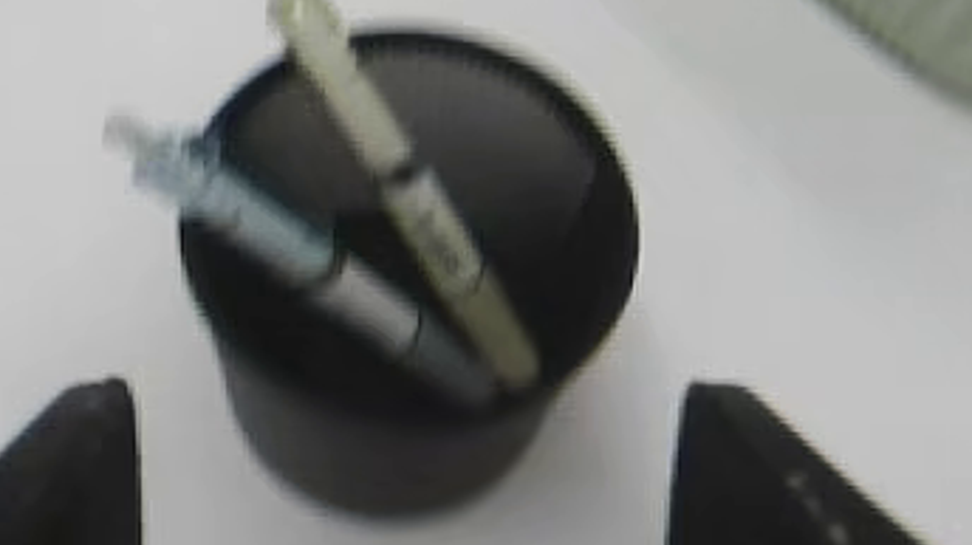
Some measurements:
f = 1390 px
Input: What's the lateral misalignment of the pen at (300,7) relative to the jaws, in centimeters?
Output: Left by 1.6 centimeters
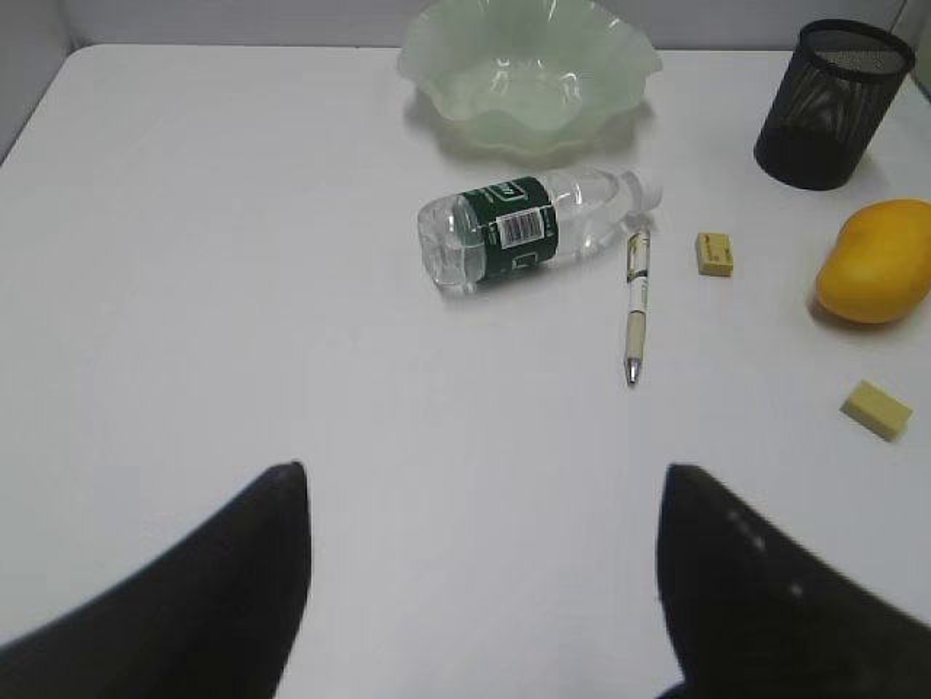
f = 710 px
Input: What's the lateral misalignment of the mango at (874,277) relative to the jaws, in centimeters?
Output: Right by 24.4 centimeters
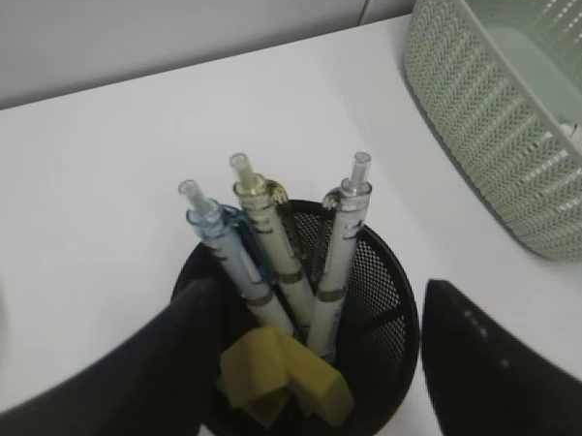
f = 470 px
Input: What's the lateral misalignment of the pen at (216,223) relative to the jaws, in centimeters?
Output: Left by 3.0 centimeters
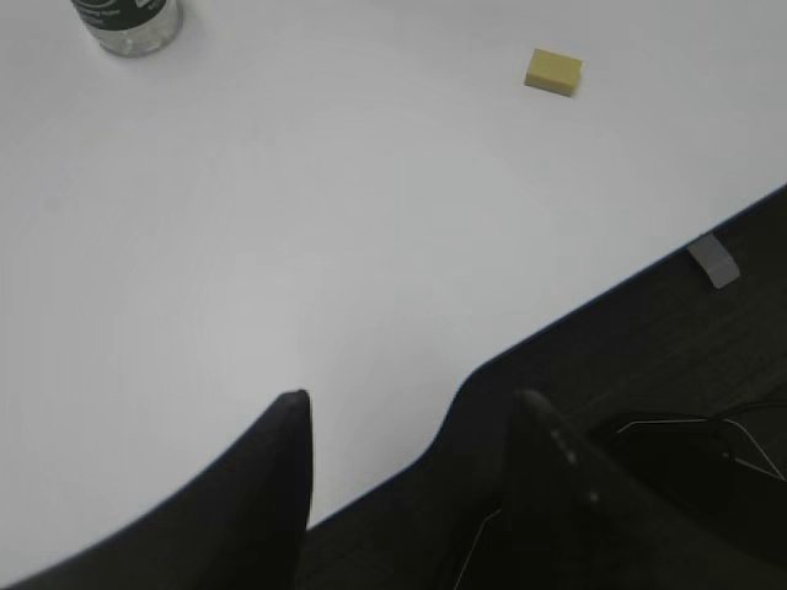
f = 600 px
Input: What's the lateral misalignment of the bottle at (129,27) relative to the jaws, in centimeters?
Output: Left by 16.5 centimeters
